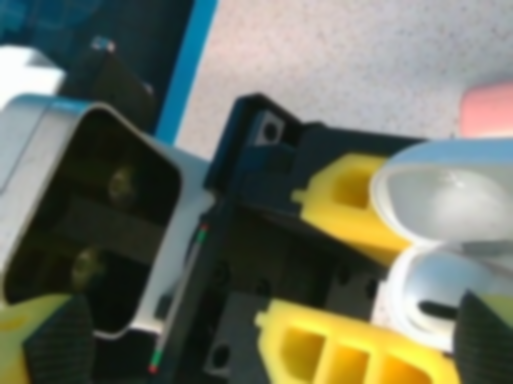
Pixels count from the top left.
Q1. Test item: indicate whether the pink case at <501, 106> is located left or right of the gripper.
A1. right

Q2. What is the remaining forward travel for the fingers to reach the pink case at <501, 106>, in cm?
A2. 26.7

